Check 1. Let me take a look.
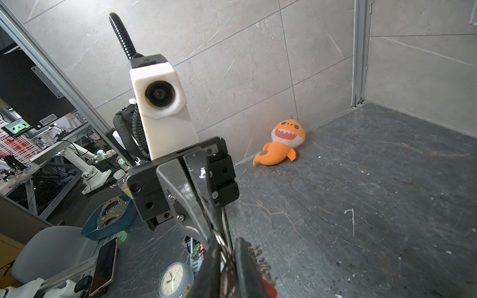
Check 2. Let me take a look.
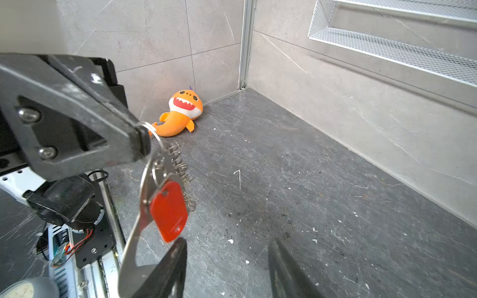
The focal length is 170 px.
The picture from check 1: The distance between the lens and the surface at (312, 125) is 31.9 inches.
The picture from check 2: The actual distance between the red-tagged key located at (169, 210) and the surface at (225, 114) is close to 25.0 inches.
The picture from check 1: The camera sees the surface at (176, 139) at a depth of 6.5 inches.
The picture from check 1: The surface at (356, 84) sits 28.8 inches from the camera.
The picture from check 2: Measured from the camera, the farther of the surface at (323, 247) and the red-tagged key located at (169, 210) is the surface at (323, 247).
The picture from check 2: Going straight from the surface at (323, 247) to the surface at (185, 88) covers 28.1 inches.
